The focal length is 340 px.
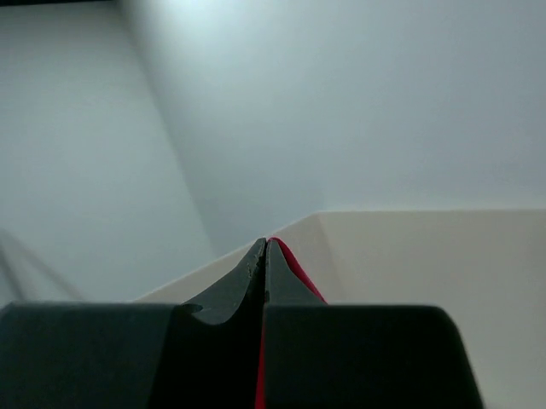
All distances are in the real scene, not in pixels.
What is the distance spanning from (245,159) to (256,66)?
16.09 inches

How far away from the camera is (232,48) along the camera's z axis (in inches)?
45.60

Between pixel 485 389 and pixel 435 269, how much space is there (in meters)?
0.320

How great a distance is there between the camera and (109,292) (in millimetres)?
1868

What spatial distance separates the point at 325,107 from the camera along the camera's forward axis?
2.973 ft

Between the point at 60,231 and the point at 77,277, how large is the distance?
265 mm

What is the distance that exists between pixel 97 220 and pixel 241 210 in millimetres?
836

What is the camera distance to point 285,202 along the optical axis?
126.8cm

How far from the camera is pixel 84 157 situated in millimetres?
1774

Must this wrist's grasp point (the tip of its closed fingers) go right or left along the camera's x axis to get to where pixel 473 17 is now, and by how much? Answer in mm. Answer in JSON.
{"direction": "right", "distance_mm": 325}

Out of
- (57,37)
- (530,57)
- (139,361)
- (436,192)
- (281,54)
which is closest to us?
(139,361)

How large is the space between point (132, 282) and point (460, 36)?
1.933 meters

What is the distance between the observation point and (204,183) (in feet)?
6.237

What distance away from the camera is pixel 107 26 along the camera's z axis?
1777mm

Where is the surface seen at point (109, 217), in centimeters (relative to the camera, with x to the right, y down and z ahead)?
(-95.0, 8.7, 184.9)

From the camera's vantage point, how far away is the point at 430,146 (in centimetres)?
70.1

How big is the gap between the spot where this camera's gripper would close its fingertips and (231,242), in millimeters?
1791

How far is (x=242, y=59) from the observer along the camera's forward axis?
113.5 cm

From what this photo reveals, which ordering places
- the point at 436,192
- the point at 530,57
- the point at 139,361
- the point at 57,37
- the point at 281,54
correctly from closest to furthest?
the point at 139,361
the point at 530,57
the point at 436,192
the point at 281,54
the point at 57,37

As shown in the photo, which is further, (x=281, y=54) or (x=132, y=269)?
(x=132, y=269)

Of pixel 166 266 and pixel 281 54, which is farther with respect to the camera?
pixel 166 266

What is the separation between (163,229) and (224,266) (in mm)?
1172

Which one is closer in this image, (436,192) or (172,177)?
(436,192)

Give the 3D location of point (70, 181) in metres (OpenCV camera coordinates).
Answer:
(-1.112, -0.111, 1.754)

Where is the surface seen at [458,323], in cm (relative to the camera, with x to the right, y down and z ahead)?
(41.5, 28.3, 77.3)

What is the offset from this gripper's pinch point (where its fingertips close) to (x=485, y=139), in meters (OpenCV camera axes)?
(0.380, -0.134, 0.459)

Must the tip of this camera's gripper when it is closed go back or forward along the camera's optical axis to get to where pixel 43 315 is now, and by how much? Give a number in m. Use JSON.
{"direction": "back", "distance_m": 0.116}
